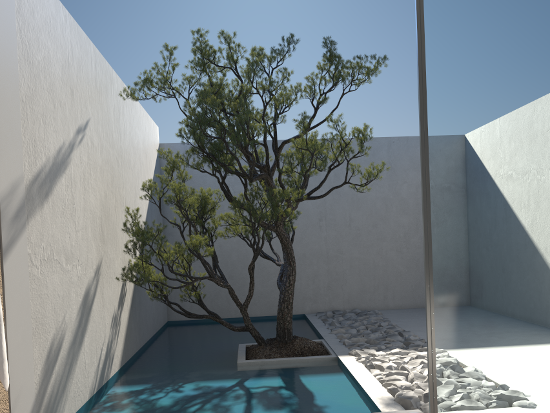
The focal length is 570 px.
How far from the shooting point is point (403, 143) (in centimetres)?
917

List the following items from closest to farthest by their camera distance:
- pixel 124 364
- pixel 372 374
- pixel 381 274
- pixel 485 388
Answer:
pixel 485 388
pixel 372 374
pixel 124 364
pixel 381 274

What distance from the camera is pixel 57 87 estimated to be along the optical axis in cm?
418

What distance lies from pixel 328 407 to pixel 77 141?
2.81 m

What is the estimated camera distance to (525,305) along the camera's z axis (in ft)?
10.4

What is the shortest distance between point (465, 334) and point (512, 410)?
1.71ft

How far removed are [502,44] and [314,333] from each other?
15.9 ft

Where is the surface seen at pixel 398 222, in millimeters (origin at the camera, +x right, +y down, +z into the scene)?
(1979, 248, 9096)

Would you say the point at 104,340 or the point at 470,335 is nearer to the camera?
the point at 470,335

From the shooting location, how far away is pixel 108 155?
18.3ft

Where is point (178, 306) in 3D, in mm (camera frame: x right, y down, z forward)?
(-1032, 1063, 6072)

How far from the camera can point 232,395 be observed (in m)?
4.51

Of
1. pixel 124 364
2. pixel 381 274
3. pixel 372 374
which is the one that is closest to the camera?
pixel 372 374

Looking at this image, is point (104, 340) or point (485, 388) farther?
point (104, 340)

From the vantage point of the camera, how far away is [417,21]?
322 cm

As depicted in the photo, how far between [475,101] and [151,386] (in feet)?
11.6

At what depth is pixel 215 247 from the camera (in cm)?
893

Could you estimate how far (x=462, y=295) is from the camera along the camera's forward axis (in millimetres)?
3152

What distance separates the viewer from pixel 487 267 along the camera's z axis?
3169 millimetres

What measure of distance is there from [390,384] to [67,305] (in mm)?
2482

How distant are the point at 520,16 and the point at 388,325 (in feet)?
15.9

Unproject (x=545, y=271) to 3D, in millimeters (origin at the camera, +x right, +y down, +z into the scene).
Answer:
(1537, 365, 3183)

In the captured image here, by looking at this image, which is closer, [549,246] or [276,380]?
[549,246]
